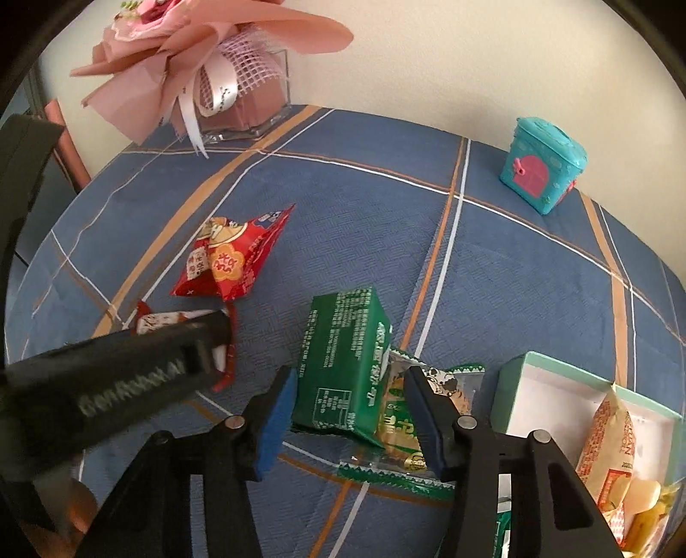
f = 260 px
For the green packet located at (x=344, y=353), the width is 4.1 cm.
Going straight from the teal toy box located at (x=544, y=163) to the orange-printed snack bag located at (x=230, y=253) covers 27.7 cm.
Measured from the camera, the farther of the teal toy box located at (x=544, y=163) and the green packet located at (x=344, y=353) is the teal toy box.
